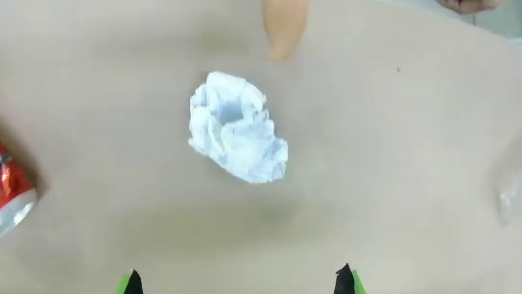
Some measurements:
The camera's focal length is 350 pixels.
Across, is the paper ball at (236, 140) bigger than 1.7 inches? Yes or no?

Yes.

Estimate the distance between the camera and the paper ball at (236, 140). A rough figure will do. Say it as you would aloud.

Seven inches.

